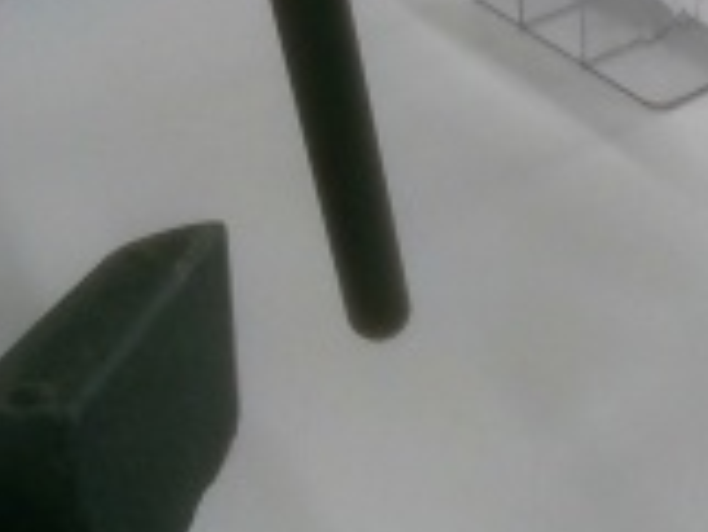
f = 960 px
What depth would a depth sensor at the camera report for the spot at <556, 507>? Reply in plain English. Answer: Roughly 225 mm.
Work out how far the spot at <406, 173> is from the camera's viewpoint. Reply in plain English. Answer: Somewhere near 329 mm.
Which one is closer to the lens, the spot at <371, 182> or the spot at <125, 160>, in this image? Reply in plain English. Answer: The spot at <371, 182> is closest.
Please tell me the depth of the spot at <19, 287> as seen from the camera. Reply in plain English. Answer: Looks like 316 mm.
